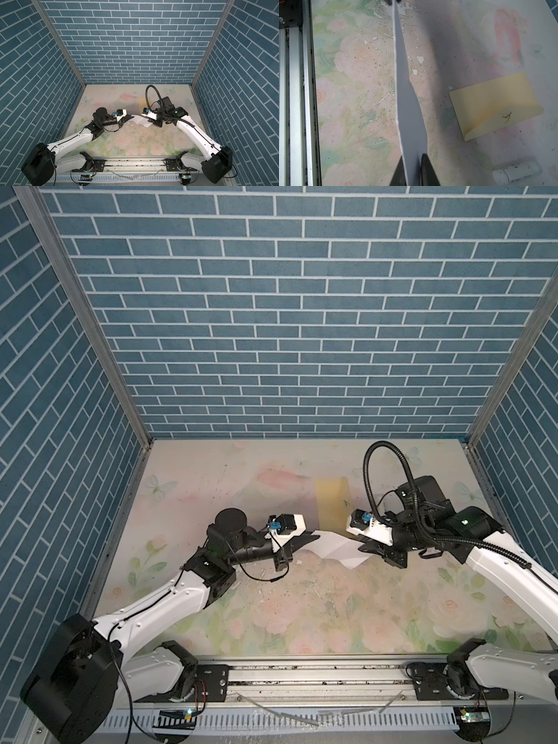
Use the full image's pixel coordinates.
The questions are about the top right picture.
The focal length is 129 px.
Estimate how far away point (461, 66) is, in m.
0.33
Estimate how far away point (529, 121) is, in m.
0.32
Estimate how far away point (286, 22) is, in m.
0.31
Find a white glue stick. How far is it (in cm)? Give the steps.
Pixel: (517, 172)
Edge pixels: (494, 179), (540, 165)
Span in pixels = sqrt((540 - 494)^2 + (179 - 165)^2) = 48 px
Actual span ≈ 10.3 cm
Distance = focal length * actual span / span in pixels = 129 * 10.3 / 48 = 27.7 cm
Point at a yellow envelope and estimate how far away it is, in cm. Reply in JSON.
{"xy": [497, 104], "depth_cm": 31.9}
